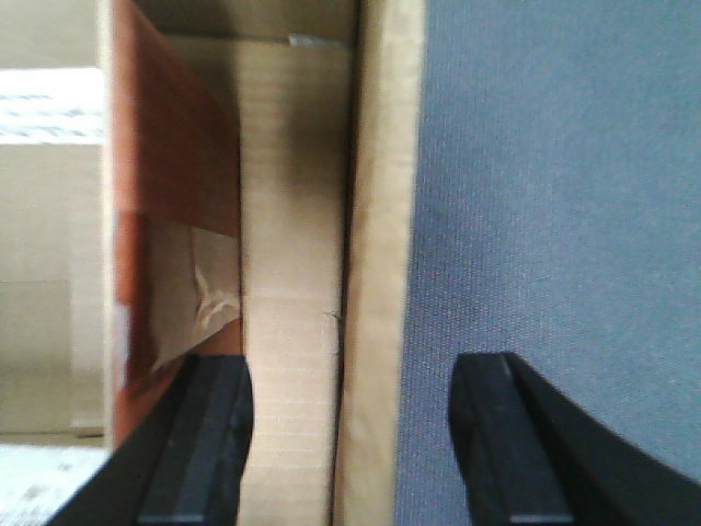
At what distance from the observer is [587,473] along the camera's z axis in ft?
0.218

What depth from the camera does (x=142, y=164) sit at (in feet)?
0.385

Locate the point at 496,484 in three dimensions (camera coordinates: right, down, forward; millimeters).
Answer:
(20, 32, 72)

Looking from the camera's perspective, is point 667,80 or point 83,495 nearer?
point 83,495

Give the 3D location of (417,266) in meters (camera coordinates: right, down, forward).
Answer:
(0.035, 0.012, 0.280)

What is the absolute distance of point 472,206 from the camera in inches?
11.08

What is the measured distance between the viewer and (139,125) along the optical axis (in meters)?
0.117

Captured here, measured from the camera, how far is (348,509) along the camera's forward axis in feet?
0.271

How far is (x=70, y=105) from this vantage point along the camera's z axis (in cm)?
22.9

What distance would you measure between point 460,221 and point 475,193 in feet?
0.055

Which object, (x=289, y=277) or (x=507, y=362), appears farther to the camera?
(x=289, y=277)

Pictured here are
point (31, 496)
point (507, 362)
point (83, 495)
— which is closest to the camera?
point (83, 495)

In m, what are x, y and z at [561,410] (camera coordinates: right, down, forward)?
(0.032, 0.025, 0.083)

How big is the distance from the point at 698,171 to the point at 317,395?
0.743 feet

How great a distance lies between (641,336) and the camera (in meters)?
0.284

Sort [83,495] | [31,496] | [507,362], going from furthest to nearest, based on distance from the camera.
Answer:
[31,496] → [507,362] → [83,495]

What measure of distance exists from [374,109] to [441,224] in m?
0.200

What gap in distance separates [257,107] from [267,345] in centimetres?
11.7

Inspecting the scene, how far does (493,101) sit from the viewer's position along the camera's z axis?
0.928 ft

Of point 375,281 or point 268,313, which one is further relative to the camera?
point 268,313

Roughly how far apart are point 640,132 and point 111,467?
11.53 inches

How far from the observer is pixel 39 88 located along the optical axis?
223 mm
